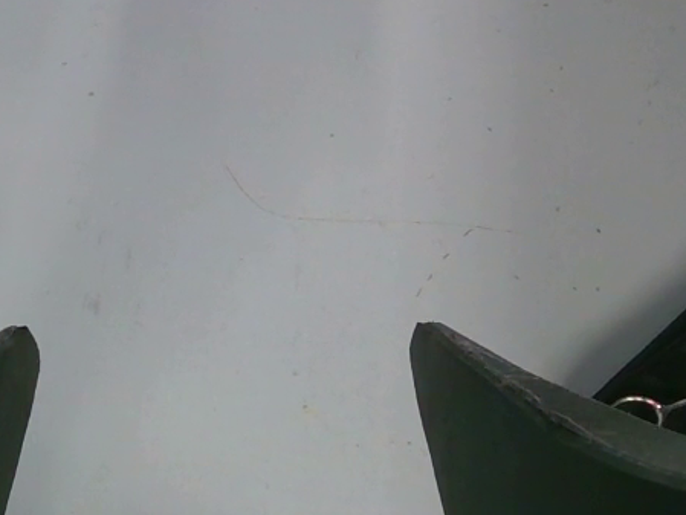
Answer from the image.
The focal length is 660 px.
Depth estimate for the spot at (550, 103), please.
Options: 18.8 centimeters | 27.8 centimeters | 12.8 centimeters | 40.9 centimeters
40.9 centimeters
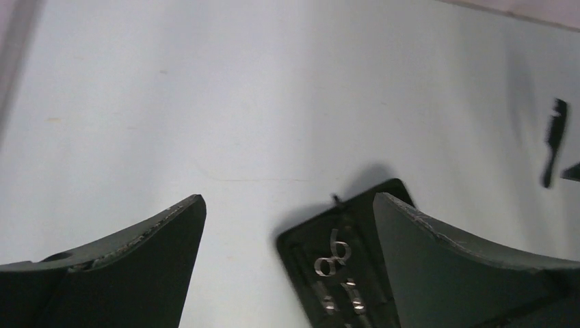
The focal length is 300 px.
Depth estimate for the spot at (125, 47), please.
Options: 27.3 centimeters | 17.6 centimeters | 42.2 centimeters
42.2 centimeters
